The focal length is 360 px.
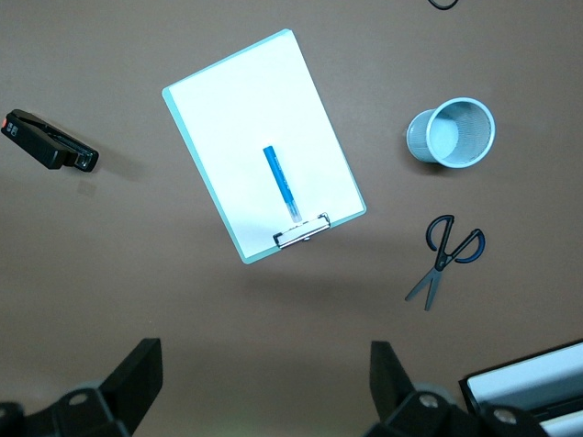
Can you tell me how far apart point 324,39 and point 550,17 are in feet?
1.099

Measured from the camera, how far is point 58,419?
0.098 meters

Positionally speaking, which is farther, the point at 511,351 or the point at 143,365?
the point at 511,351

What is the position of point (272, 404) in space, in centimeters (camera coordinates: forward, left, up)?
(63.0, 3.5, -33.3)

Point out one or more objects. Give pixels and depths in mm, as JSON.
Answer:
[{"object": "marker", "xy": [282, 184], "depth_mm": 562}]

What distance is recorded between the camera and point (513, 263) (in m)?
0.579

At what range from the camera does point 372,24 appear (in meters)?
0.534

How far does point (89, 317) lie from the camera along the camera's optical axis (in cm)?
61.8

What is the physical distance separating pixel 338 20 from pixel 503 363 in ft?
2.056

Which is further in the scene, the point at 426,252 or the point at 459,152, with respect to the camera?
the point at 426,252

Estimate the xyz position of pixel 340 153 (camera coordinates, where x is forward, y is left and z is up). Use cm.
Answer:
(56.1, -7.7, 10.2)

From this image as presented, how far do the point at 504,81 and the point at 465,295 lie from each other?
34.4 cm

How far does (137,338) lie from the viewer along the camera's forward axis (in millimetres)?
621

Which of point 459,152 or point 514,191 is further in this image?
point 514,191

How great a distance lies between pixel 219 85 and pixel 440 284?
1.574 feet

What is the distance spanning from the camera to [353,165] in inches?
22.26

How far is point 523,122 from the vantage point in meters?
0.546

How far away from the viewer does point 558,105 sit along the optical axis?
54.1 centimetres
